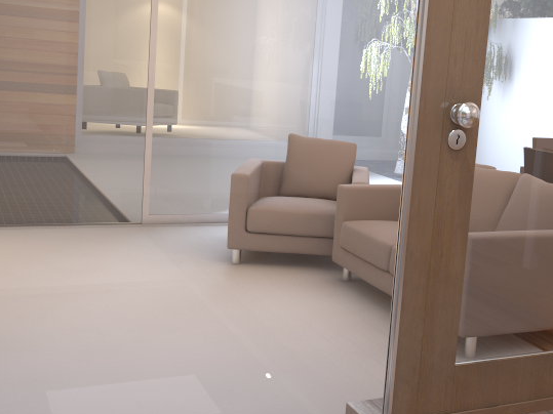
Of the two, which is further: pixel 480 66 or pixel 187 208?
pixel 480 66

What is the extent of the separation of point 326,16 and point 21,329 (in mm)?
1035

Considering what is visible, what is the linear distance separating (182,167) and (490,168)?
0.90 meters

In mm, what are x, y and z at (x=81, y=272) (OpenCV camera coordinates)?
(-430, 154, 2237)

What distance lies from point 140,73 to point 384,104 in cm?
63

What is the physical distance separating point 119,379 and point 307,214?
0.61 m

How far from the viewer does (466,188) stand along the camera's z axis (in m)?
2.51

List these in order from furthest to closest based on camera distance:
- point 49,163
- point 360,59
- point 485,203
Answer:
point 485,203 → point 360,59 → point 49,163

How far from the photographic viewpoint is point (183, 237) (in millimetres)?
2294

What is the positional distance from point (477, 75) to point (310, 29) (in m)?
0.52

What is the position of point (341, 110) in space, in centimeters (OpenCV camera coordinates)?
(17, -26, 236)

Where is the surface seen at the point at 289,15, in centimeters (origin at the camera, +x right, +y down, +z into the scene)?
(3, -49, 227)

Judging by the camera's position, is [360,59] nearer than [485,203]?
Yes

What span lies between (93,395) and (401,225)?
88 centimetres

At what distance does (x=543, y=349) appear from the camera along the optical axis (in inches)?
107

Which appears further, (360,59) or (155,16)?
(360,59)

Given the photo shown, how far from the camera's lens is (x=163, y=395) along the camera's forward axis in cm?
235

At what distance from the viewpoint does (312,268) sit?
7.93 ft

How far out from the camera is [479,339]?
2.64 metres

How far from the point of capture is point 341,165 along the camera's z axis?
2.39 meters

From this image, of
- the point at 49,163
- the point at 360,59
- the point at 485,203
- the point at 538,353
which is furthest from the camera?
the point at 538,353

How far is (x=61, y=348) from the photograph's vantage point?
226cm

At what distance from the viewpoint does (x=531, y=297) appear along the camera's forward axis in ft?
8.77
